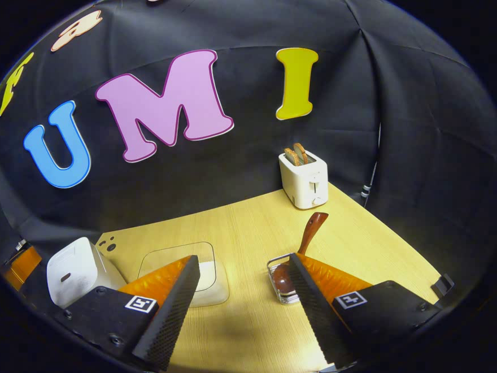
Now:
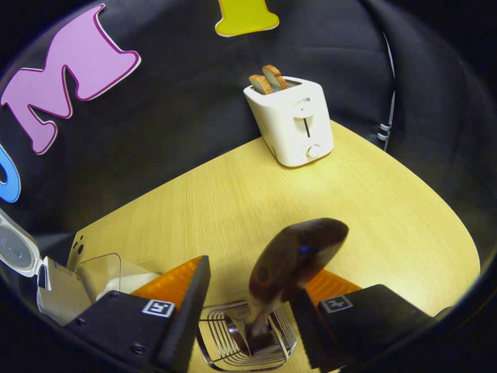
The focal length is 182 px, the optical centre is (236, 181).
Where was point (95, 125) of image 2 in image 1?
[182, 157]
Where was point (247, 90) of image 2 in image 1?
[281, 156]
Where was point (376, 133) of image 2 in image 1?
[360, 192]
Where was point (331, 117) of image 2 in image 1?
[329, 182]
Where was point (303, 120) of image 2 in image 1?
[314, 183]
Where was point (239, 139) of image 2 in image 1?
[268, 188]
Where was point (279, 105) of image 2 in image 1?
[302, 174]
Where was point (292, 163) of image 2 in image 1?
[303, 206]
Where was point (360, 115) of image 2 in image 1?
[349, 178]
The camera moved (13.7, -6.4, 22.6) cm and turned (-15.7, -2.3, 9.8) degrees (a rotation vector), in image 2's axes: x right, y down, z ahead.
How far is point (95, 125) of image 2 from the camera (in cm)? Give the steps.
Match in image 1: (182, 157)
Lens distortion: too large to triangulate
Depth by eye ≈ 28.8 cm
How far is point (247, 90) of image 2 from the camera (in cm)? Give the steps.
Match in image 1: (281, 156)
Lens distortion: too large to triangulate
Depth by eye ≈ 35.7 cm
